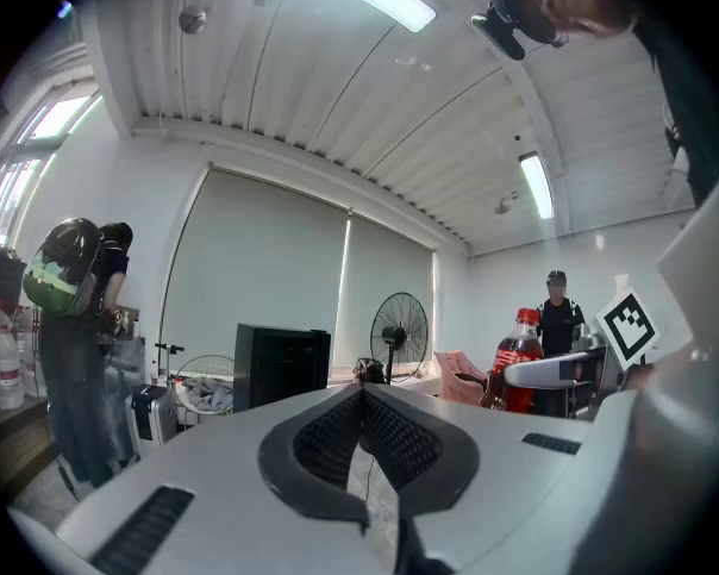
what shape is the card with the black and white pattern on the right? square, tilted like a diamond
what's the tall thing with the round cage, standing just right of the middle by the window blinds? it's a black standing fan.
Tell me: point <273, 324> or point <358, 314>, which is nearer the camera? Of point <273, 324> and point <358, 314>, the lower depth value goes to point <273, 324>.
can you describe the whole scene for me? it's a wide fisheye view of a bright room with white walls, a ribbed white ceiling and big pale blinds. a grey and black gripper fills the bottom, with a red-capped bottle of dark drink off to the right. a few people are around the room, along with a suitcase, a fan and a dark box-shaped object.
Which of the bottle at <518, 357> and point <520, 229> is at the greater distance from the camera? Out of the bottle at <518, 357> and point <520, 229>, the one further from the camera is point <520, 229>.
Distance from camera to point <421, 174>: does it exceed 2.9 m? Nope.
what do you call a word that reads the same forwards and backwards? a palindrome
